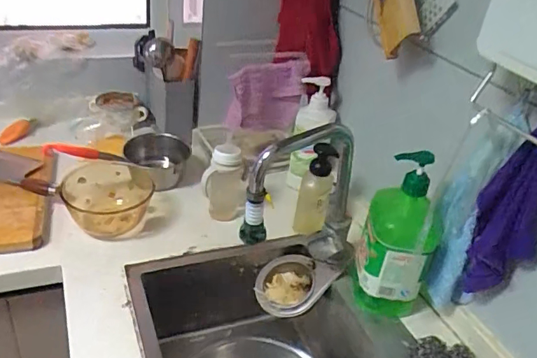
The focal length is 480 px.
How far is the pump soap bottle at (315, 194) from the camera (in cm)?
95.1
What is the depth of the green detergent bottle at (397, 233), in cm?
80.2
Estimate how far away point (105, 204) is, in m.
0.94
